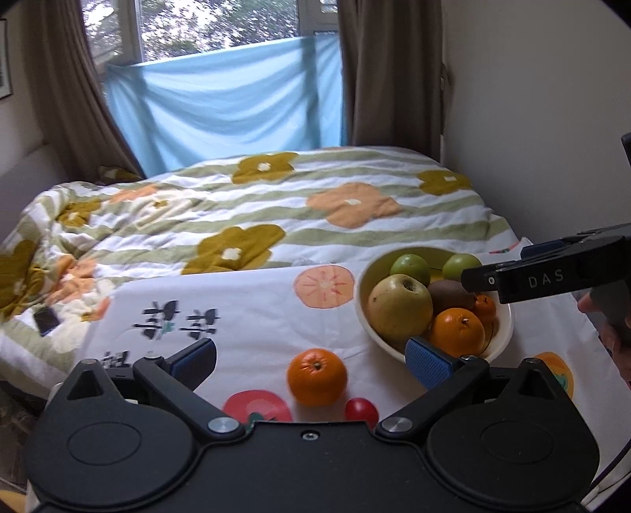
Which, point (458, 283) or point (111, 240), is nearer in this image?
point (458, 283)

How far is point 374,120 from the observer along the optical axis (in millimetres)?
1331

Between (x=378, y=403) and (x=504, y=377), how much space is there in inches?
8.36

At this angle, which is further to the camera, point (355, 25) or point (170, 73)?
point (170, 73)

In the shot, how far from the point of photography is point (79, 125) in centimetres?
112.1

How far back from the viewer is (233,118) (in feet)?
4.623

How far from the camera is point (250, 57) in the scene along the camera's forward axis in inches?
47.20

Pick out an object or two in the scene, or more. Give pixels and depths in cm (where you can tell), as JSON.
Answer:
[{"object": "wall", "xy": [544, 118]}, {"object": "small red fruit", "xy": [361, 410], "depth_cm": 24.6}, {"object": "brown kiwi", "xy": [447, 294], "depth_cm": 30.9}, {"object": "flowered quilt", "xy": [276, 205], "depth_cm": 93.8}, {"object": "dark phone", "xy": [46, 321]}, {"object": "cream bowl", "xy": [503, 339], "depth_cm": 27.3}]

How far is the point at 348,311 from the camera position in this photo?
1.202 feet

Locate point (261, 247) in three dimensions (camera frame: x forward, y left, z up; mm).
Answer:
(781, 134, 71)

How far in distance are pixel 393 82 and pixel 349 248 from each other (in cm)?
102.2

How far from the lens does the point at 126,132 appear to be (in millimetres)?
1324

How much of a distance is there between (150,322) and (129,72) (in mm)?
1584

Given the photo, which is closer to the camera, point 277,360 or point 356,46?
point 277,360

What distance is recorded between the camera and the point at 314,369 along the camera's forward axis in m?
0.261

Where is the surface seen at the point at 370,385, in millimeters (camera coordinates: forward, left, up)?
(288, -61, -116)

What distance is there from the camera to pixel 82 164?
1275 millimetres

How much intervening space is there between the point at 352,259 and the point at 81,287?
0.841 m
